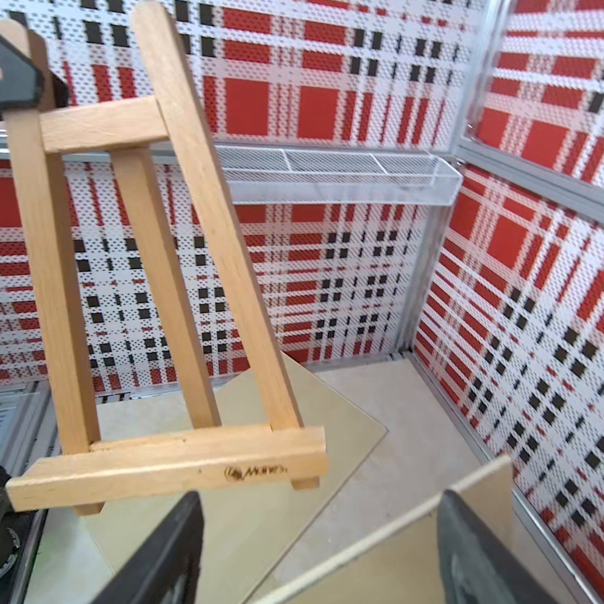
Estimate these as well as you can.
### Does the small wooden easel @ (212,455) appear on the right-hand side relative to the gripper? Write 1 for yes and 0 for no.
0

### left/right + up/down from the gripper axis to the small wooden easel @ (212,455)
Left 5.2 cm and down 5.2 cm.

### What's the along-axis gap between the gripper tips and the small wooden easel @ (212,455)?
Roughly 6.7 cm.

